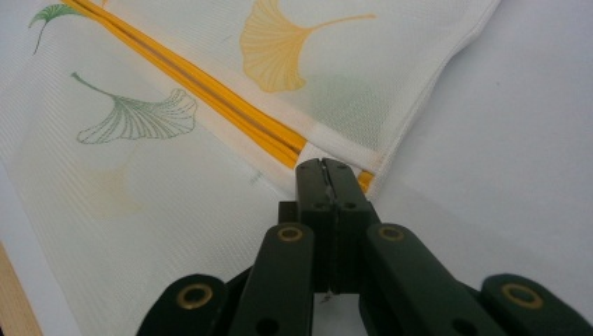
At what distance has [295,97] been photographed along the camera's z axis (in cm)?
12.0

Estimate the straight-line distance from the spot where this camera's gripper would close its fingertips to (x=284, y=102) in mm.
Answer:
36

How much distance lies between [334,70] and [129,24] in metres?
0.144

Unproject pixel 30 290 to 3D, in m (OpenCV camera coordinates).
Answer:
(-0.117, 0.054, 0.133)

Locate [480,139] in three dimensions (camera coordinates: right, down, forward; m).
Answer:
(0.064, -0.010, 0.105)

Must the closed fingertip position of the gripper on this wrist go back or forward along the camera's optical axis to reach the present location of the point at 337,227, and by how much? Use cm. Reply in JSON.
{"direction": "back", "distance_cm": 4.0}

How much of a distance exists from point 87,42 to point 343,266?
0.210 meters

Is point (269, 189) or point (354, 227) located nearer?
point (354, 227)

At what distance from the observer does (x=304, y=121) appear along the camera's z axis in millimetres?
113

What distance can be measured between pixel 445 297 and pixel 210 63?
0.477 feet

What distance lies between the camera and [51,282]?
127 mm

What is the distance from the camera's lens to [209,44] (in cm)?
16.1

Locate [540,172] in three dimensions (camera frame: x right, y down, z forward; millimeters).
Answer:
(78, 2, 97)

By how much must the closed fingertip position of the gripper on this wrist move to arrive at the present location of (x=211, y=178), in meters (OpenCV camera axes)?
(-0.041, -0.002, 0.004)

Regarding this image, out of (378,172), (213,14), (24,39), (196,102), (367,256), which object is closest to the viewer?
(367,256)

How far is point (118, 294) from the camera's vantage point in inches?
4.02

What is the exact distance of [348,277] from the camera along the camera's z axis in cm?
7.3

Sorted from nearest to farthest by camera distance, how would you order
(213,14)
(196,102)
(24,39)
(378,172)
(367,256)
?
1. (367,256)
2. (378,172)
3. (196,102)
4. (213,14)
5. (24,39)

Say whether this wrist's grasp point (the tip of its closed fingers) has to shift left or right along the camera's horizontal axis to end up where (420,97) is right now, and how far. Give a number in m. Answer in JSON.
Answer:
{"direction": "right", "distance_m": 0.038}

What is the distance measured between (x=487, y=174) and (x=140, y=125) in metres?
0.147

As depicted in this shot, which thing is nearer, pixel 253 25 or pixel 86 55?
pixel 253 25

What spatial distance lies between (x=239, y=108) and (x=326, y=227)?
7.8 centimetres

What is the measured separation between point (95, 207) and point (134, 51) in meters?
0.097

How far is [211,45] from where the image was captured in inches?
6.29

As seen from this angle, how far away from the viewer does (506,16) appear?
0.122 m

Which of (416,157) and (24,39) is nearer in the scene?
(416,157)

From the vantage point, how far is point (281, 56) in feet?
0.443
